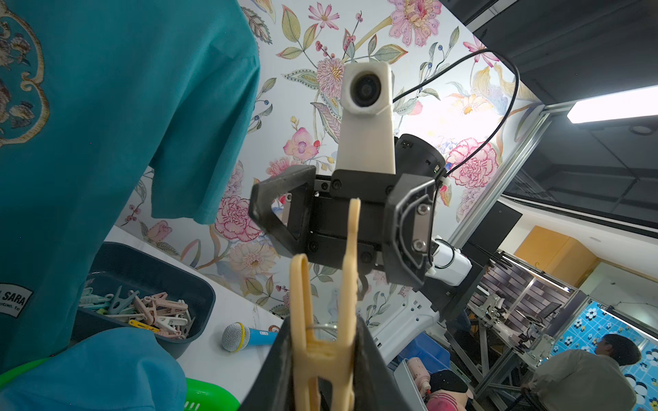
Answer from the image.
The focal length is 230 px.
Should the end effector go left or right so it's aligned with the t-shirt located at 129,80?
The t-shirt located at 129,80? left.
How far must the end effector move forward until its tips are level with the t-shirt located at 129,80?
17.8 centimetres more.
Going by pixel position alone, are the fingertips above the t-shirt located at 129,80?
No.
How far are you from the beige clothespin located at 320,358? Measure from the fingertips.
About 2.5 centimetres straight-line.
